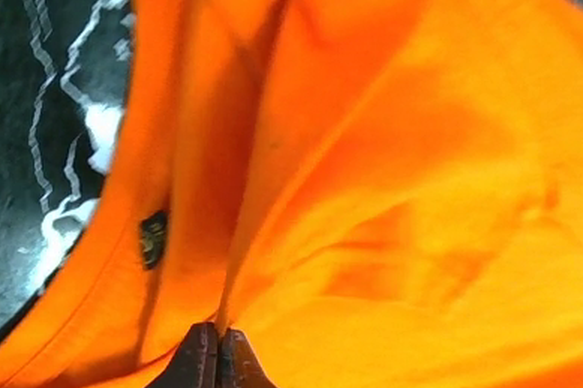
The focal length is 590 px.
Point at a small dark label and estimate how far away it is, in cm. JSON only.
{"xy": [155, 226], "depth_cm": 19.2}
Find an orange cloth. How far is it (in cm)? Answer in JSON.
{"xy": [427, 182], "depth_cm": 22.3}
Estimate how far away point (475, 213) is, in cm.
24.4
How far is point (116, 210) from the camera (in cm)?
18.5
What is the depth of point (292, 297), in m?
0.231
